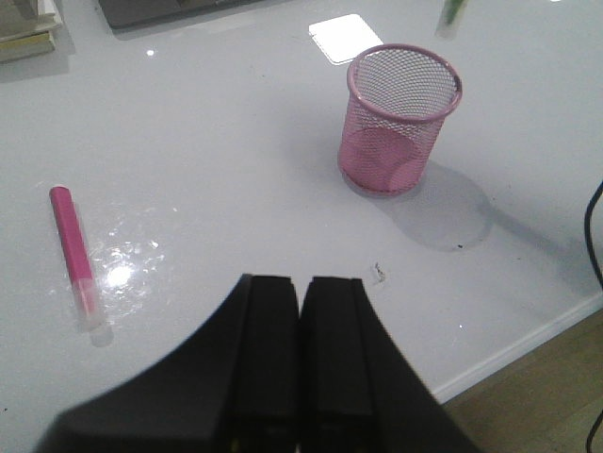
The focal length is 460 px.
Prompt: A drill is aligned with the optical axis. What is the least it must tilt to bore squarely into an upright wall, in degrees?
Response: 58

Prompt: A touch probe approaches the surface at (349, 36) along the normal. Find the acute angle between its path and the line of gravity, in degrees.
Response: 0

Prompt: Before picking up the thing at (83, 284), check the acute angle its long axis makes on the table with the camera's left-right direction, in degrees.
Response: 66

